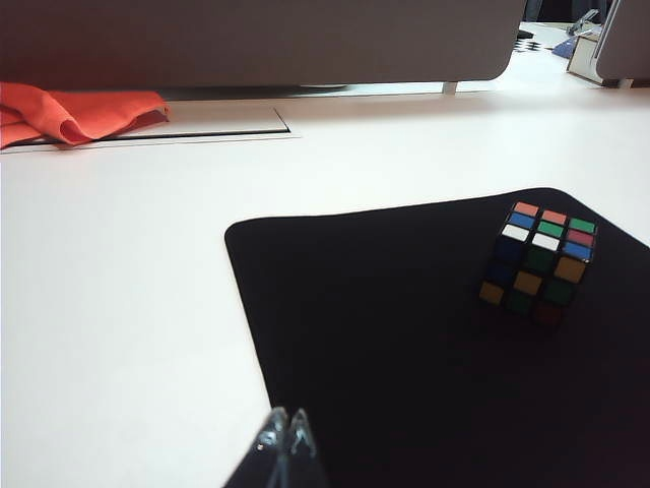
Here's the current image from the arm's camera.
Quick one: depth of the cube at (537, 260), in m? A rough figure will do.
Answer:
0.30 m
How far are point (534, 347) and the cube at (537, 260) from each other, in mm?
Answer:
57 mm
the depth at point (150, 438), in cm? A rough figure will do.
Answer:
23 cm
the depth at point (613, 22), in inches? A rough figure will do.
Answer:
32 in
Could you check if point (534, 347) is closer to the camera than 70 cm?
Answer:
Yep
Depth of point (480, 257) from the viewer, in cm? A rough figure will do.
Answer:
38 cm
